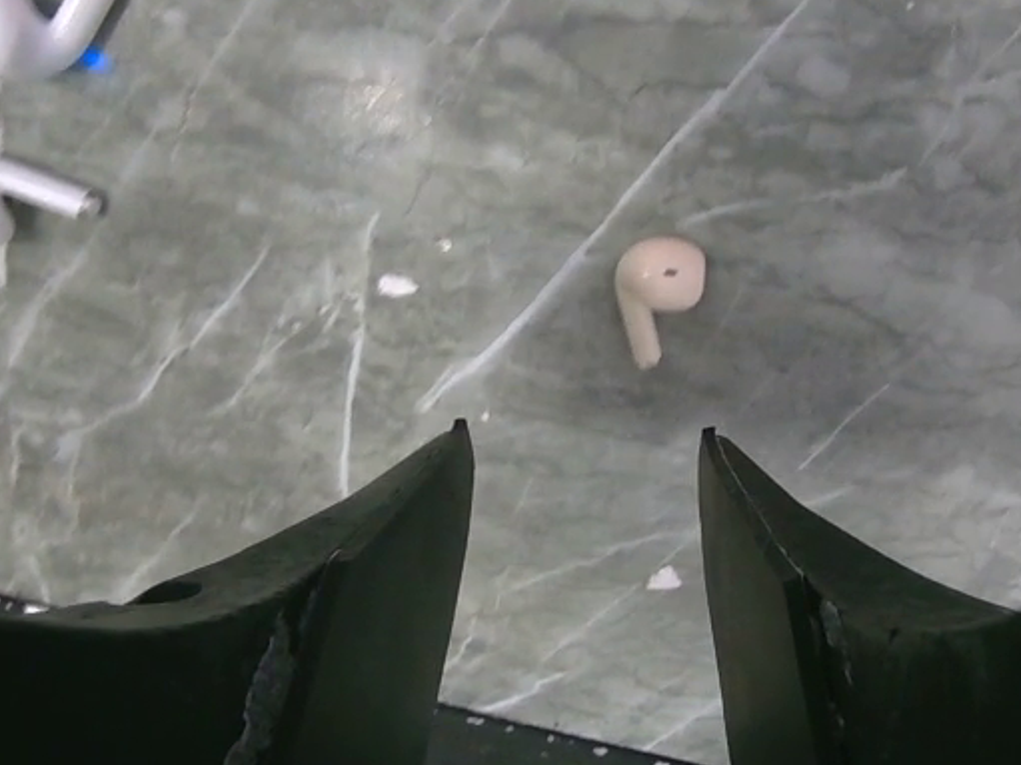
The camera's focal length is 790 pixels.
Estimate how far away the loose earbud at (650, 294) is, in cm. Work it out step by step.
Actual size ≈ 1.6 cm
Edges: (615, 272), (677, 312)
Size in the image = sqrt((677 - 615)^2 + (312 - 272)^2) = 74 px
Depth = focal length * actual size / size in the image = 790 * 1.6 / 74 = 17.1 cm
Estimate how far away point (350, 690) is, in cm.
8.2
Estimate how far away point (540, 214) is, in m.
0.164
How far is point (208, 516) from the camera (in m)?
0.207
